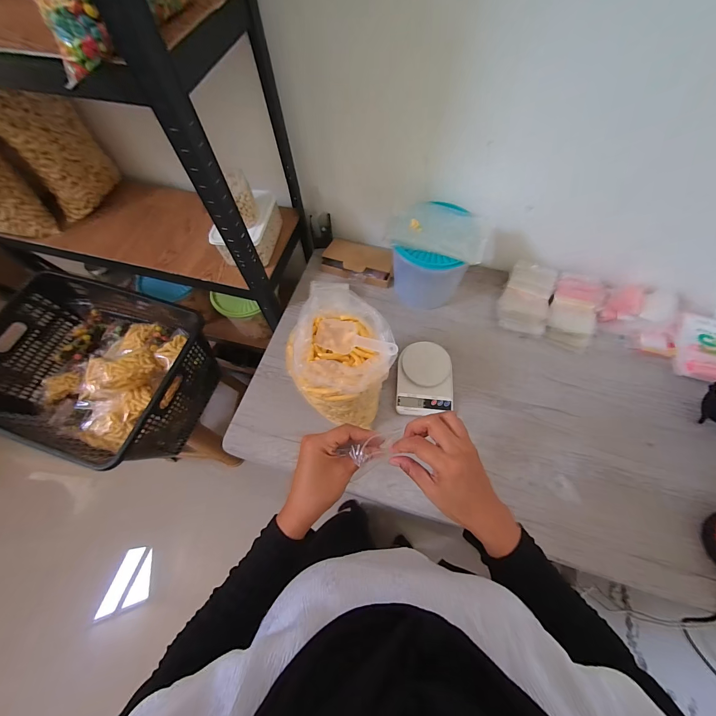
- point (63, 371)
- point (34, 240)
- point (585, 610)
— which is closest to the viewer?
point (585, 610)

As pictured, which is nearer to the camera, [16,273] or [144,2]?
[144,2]

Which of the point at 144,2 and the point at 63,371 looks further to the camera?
the point at 63,371

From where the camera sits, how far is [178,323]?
1122mm

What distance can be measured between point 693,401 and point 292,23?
113.5 centimetres

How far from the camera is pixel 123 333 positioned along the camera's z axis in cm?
99.7

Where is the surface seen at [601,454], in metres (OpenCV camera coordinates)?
(0.525, 0.209, 0.690)

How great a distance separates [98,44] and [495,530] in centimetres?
72.5

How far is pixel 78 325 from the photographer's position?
105.5 cm

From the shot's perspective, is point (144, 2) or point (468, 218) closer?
point (144, 2)

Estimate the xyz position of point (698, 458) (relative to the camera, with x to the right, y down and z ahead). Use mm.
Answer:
(755, 224, 709)

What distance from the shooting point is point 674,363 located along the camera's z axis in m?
0.76

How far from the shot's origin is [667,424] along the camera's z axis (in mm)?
734

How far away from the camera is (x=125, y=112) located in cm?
86.7

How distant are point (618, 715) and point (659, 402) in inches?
30.17

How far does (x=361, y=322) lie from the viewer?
0.59m

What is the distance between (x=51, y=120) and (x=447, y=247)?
1.00m

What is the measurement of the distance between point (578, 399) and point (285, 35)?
3.219 ft

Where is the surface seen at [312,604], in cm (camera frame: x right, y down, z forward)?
(-3.8, 20.5, 26.5)

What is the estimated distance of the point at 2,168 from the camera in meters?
0.79

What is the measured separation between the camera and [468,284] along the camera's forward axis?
886 millimetres

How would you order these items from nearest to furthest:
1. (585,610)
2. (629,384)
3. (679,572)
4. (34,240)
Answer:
(585,610) < (679,572) < (629,384) < (34,240)

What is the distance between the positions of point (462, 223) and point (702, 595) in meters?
0.86
